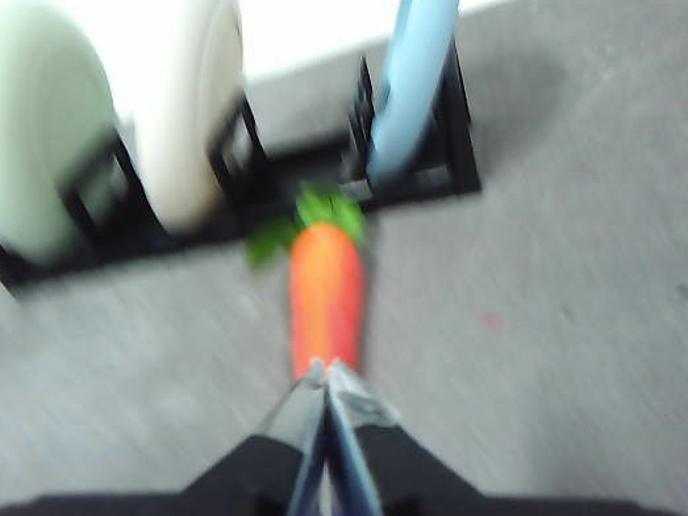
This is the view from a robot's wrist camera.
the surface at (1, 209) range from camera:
16.3 in
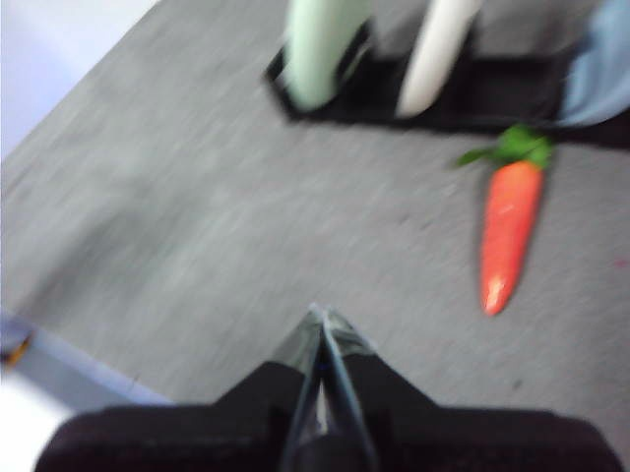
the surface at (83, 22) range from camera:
33.4 in
